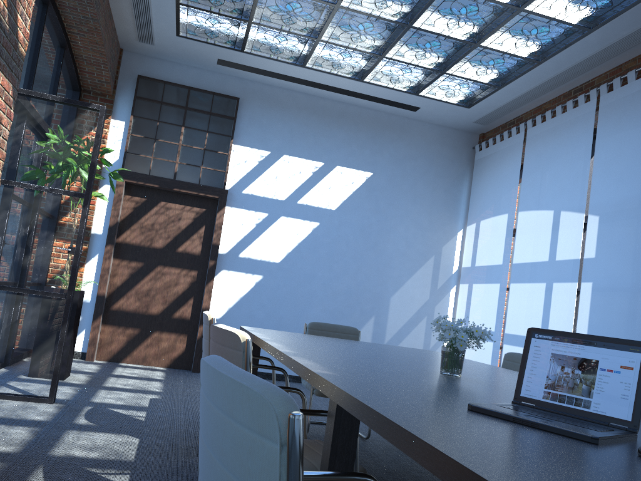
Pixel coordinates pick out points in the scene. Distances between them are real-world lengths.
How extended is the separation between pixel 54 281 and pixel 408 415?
3.88 metres

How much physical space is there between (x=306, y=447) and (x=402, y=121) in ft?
21.1

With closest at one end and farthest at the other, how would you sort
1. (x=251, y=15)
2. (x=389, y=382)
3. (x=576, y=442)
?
(x=576, y=442) < (x=389, y=382) < (x=251, y=15)

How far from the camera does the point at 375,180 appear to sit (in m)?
8.01

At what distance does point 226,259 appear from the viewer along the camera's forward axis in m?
7.43

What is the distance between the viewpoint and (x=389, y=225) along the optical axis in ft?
26.3

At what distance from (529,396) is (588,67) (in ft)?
17.3

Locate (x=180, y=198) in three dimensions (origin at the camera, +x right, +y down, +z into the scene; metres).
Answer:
(-1.86, -0.85, 7.37)

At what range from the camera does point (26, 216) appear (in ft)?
14.6

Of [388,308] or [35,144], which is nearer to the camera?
[35,144]

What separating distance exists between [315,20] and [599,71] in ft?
10.2

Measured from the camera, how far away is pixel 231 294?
7424 mm

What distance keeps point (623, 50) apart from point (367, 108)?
343 cm

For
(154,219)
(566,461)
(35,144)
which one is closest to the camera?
(566,461)

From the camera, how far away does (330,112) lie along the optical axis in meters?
7.88

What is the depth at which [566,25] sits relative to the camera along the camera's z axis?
207 inches

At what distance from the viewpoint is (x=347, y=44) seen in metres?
6.24

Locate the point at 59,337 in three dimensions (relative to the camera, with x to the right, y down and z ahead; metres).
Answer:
(-2.09, 0.60, 4.45)

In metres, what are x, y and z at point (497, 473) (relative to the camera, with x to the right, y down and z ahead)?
(0.31, 0.37, 0.98)

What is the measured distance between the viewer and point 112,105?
711 cm

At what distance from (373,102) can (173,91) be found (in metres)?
2.72

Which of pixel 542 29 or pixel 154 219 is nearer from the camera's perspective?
pixel 542 29

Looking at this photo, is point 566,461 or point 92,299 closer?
point 566,461
